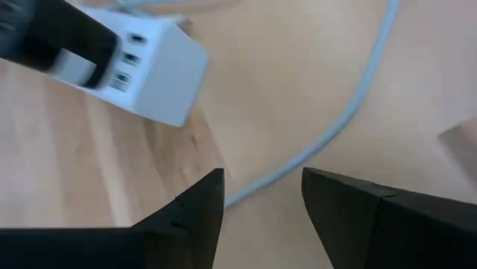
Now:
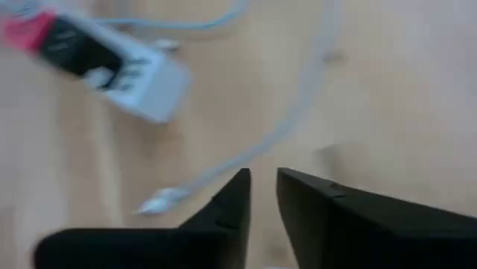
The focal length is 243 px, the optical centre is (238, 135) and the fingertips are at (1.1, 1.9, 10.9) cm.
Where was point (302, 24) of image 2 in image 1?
out of view
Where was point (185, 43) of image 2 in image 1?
[196, 17]
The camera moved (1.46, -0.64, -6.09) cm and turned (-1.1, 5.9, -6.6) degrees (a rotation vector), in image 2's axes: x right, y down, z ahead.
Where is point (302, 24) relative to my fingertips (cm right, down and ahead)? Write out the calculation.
Same point in image 1: out of view, so can't triangulate
Estimated depth ≈ 18.4 cm
Right of the camera = (x − centre x) × depth ÷ focal length = (302 − 238) × 18.4 ÷ 243 = 4.8 cm
Down from the camera = (y − centre y) × depth ÷ focal length = (24 − 135) × 18.4 ÷ 243 = -8.4 cm
From the fingertips = (right, down, depth) − fingertips = (4.8, -8.4, 18.4) − (1.1, 1.9, 10.9) = (3.7, -10.3, 7.5) cm
Between the fingers? no
